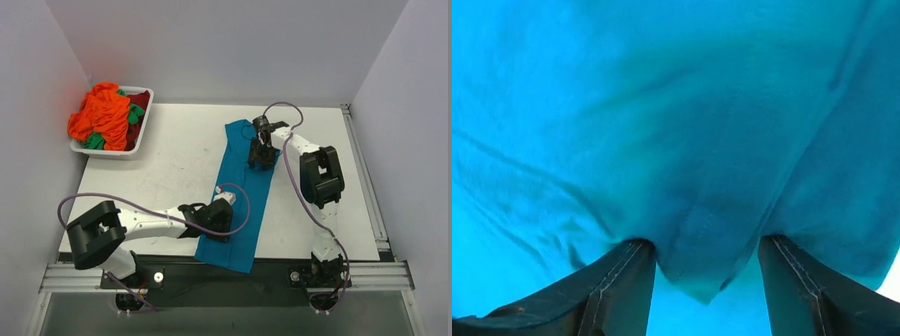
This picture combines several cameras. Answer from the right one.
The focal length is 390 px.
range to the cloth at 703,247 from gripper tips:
0.015 meters
